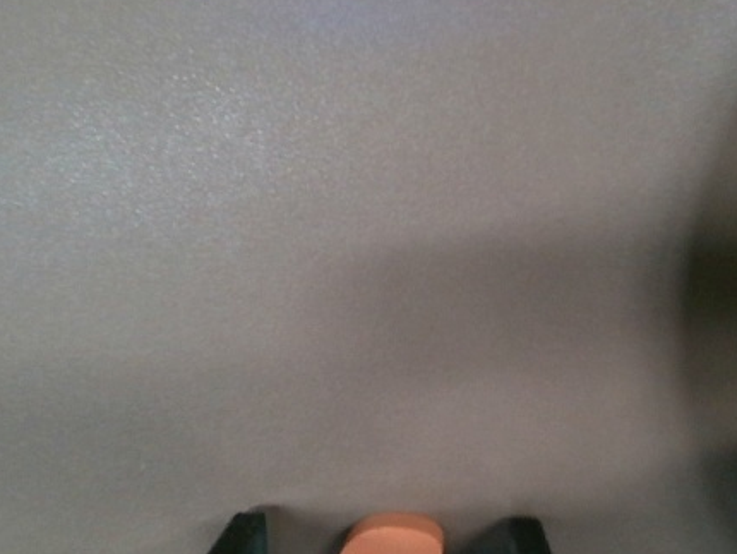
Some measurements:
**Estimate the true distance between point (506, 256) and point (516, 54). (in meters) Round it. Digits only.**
0.04

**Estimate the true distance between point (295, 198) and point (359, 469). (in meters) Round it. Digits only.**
0.06

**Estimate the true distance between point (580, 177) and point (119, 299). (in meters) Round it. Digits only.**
0.11

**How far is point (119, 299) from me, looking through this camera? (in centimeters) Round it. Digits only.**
16

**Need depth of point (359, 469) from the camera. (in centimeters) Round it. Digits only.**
15

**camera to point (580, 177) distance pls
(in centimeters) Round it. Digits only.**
14

